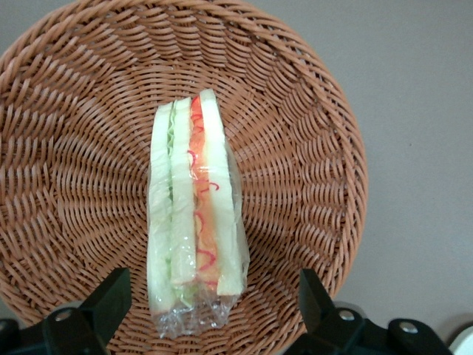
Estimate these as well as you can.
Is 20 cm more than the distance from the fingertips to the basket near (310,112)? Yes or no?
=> yes
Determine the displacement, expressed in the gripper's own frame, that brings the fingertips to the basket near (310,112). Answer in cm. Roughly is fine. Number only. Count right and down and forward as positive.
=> [7, -9, 7]
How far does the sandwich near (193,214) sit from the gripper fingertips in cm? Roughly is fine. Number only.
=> 4
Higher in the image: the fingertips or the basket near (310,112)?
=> the basket near (310,112)
